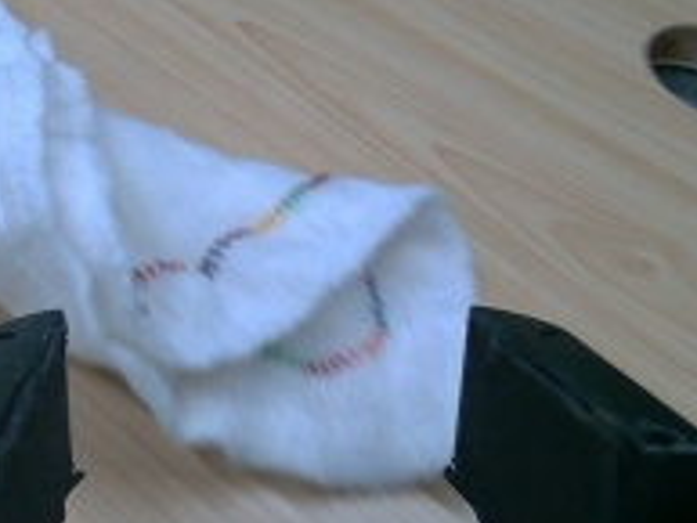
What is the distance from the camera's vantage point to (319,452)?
0.166 metres

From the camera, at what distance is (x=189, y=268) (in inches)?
6.70

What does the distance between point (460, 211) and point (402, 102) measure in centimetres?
4.4

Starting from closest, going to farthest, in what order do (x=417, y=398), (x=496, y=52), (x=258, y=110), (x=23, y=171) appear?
(x=23, y=171), (x=417, y=398), (x=258, y=110), (x=496, y=52)

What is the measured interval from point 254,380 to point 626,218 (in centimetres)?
12.4

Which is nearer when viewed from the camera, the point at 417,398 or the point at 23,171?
the point at 23,171

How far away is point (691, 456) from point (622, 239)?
16.5 cm

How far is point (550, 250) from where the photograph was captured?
0.222m

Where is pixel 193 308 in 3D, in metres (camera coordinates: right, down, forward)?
(-0.033, 0.010, 0.164)

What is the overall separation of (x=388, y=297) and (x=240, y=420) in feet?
0.146

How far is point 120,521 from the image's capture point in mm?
152

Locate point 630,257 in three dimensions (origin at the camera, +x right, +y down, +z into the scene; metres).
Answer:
(0.073, 0.000, 0.227)

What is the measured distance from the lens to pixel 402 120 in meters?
0.242

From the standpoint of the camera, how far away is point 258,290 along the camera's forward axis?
6.65 inches

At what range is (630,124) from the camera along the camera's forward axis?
26.1 centimetres

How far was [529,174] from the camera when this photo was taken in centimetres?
23.9

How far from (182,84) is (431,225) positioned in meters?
0.092

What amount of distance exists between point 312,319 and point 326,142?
0.076 m

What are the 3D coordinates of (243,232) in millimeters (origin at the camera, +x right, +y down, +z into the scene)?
(-24, -7, 178)

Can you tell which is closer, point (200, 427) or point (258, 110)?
point (200, 427)

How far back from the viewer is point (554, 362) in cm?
8.9

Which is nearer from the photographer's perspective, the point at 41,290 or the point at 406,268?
the point at 41,290

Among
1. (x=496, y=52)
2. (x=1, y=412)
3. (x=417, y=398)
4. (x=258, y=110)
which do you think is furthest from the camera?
(x=496, y=52)
